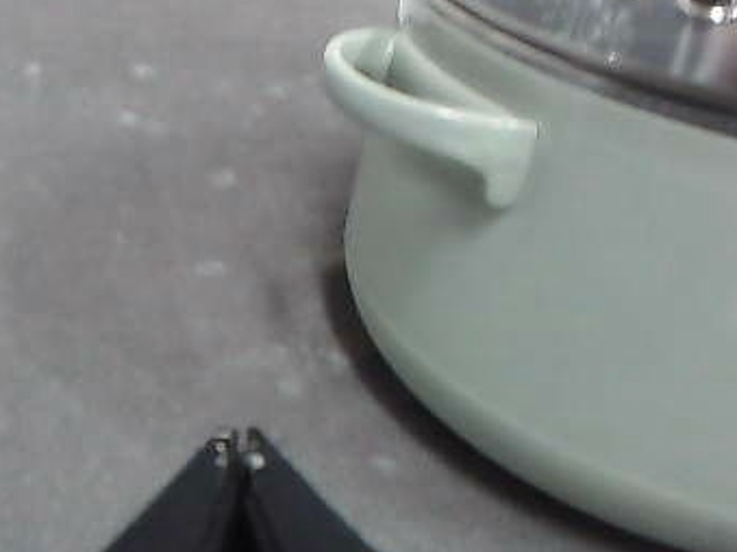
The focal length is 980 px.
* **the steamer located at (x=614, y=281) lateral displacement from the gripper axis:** Right: 9.4 centimeters.
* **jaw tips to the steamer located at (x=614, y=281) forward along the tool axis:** 11.5 centimeters.
